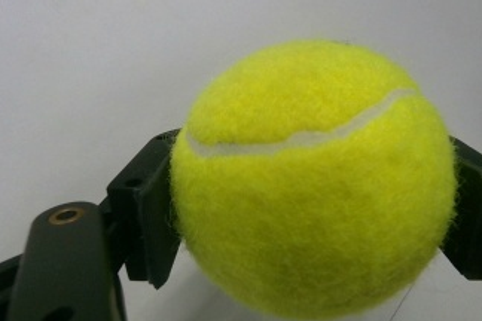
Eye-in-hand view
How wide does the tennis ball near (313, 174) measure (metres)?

0.066 m.

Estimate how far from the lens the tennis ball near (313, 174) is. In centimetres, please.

6.3 cm.

